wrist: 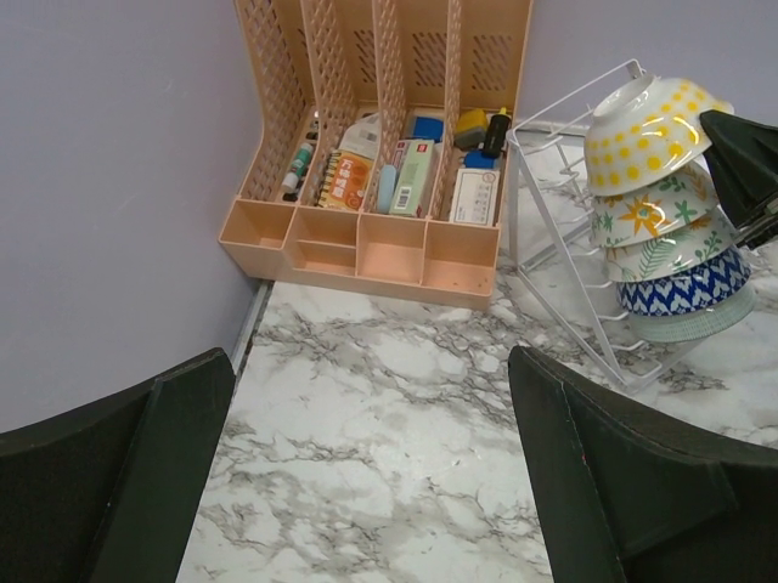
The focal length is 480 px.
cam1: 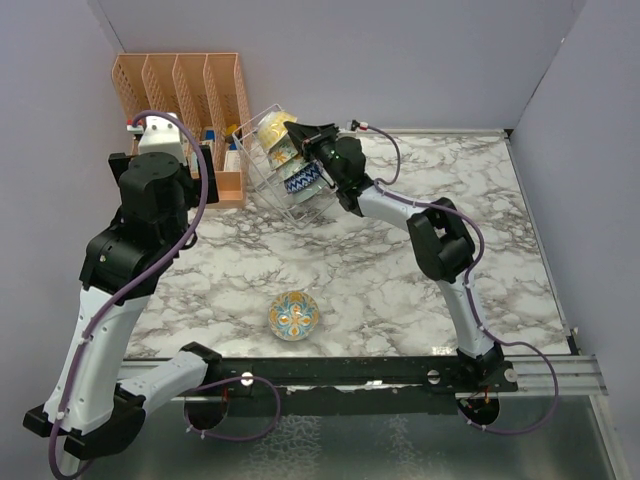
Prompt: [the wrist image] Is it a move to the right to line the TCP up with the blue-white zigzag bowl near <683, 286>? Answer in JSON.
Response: {"result": true}

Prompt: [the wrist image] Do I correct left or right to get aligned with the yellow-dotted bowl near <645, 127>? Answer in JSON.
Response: {"result": "right"}

